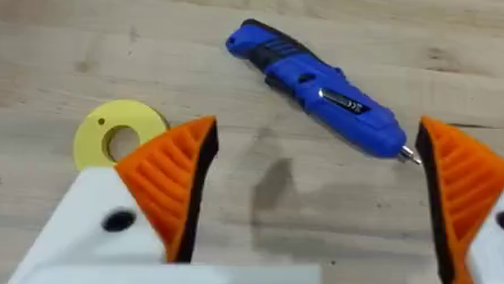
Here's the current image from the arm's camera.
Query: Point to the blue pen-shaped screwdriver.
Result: 317,102
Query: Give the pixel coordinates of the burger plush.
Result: not visible
